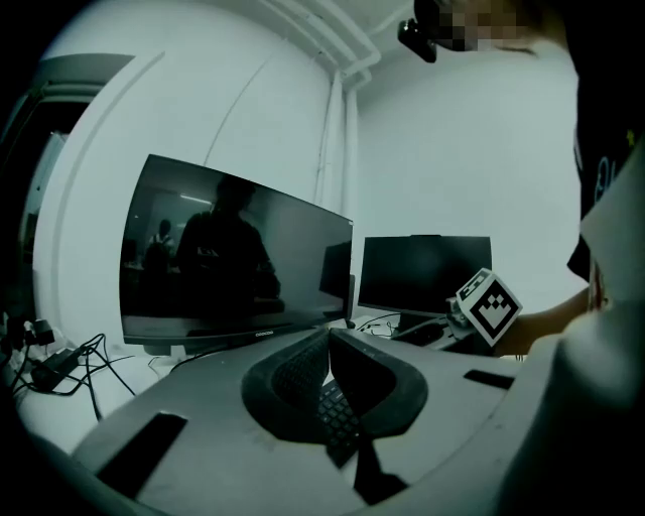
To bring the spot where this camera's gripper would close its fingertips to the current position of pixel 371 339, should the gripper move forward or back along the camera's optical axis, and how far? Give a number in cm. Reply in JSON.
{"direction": "back", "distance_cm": 2.4}

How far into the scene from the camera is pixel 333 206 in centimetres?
83.2

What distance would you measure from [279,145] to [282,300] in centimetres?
67.3

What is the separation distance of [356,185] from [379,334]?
82.9 centimetres

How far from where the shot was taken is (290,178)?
649 millimetres

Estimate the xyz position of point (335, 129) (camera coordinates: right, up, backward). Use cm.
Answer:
(5.8, 76.8, -75.9)

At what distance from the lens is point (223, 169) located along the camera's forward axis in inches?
17.32

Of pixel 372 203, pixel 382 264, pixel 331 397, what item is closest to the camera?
pixel 331 397

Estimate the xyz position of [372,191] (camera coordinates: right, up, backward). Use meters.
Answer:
(0.293, 0.405, -0.887)

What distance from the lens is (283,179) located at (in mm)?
624

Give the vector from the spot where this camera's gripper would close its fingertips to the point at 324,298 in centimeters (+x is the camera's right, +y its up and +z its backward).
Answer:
(-1.2, -7.6, -34.9)

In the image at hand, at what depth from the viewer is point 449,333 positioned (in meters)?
0.161

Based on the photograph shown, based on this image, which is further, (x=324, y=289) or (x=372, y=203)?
(x=372, y=203)

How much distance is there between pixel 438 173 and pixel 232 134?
1006mm

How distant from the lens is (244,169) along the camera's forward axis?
1.629 feet

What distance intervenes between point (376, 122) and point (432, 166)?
0.630 metres

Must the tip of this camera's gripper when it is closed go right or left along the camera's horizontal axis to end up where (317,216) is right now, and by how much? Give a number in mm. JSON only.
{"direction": "left", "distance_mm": 30}

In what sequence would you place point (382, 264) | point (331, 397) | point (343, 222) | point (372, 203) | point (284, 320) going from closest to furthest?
point (331, 397) < point (284, 320) < point (343, 222) < point (382, 264) < point (372, 203)

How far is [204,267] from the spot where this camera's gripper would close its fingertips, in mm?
282

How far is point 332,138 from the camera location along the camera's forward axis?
2.399 ft

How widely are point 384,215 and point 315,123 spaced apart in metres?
0.700

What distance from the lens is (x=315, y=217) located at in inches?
17.22

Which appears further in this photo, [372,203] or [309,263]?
[372,203]

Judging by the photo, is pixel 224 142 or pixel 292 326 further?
pixel 224 142

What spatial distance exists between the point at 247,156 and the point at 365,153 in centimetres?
81.8

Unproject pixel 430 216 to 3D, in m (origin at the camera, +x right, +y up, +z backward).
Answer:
(0.543, 0.210, -0.681)

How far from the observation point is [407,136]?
776mm
